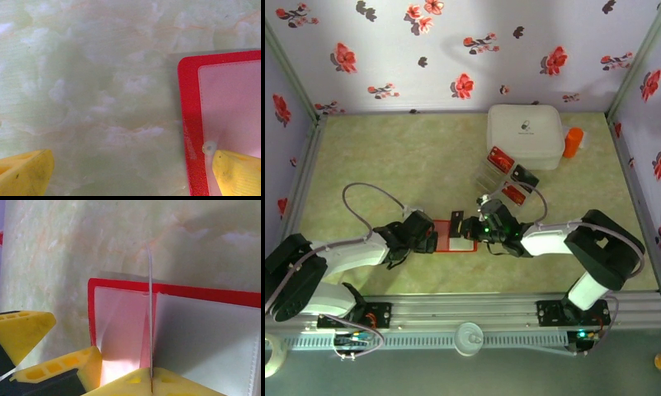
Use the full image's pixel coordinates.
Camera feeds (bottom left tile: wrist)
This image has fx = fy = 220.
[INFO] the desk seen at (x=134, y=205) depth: 6 inches
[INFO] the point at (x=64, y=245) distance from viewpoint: 10 inches
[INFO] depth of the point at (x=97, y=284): 8 inches
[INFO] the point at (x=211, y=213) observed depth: 5 inches
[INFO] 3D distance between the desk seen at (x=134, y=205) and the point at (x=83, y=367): 5 inches
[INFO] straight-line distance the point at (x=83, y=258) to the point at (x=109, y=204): 2 inches
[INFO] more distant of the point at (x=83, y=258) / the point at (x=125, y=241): the point at (x=83, y=258)
